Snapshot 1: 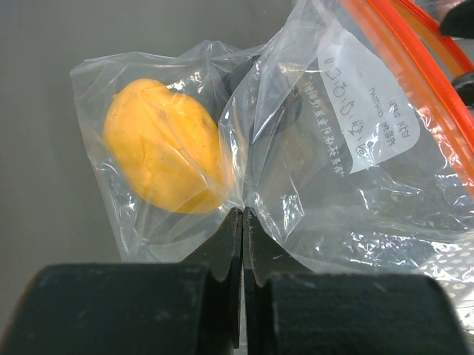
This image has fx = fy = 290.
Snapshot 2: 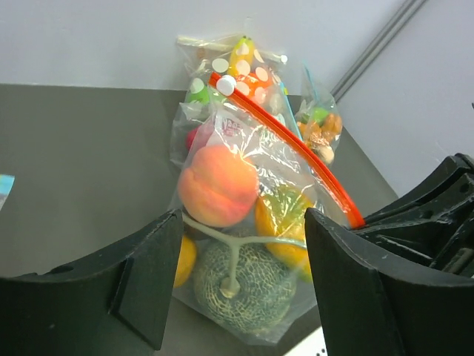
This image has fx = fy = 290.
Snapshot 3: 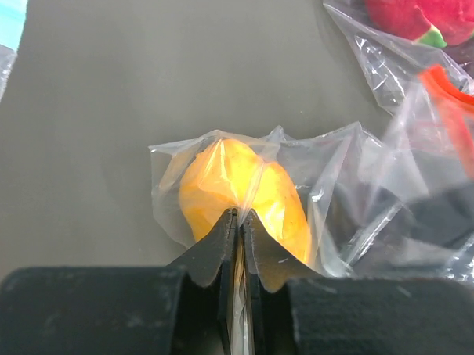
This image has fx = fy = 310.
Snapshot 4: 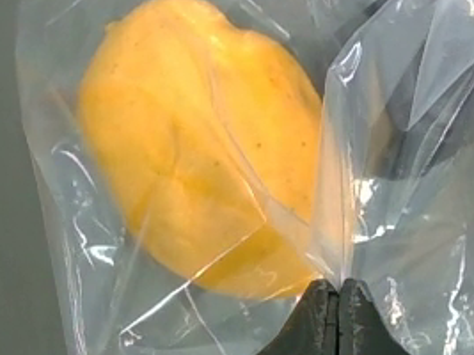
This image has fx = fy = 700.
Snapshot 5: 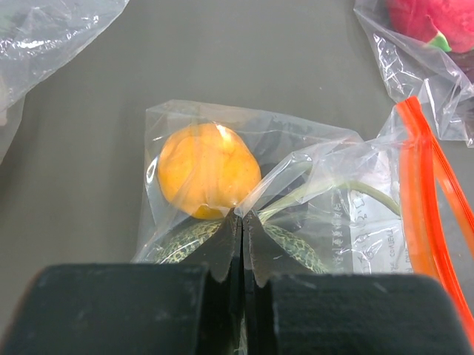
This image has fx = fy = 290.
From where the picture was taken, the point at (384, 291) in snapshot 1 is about 3.2 centimeters away.
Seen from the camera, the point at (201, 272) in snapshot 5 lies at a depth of 3.9 centimeters.
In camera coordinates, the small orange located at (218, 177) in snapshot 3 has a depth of 15.0 centimeters.
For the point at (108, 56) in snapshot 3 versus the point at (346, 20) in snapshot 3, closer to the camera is the point at (108, 56) in snapshot 3.
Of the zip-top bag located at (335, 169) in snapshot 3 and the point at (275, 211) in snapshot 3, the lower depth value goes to the point at (275, 211) in snapshot 3.
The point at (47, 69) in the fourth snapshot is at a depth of 22.9 centimeters.
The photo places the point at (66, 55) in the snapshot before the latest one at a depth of 22.9 centimeters.
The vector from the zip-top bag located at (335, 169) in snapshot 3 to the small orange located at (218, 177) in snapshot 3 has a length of 12.7 centimeters.
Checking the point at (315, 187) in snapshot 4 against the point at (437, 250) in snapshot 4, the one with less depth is the point at (315, 187) in snapshot 4.
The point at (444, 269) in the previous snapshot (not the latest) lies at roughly 22.2 centimeters from the camera.
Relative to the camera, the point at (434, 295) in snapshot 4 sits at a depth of 22.1 centimeters.
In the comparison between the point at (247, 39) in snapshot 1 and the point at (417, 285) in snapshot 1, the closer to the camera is the point at (417, 285) in snapshot 1.
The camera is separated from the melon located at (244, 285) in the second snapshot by 28.7 centimeters.
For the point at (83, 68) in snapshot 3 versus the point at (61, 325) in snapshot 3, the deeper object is the point at (83, 68) in snapshot 3.
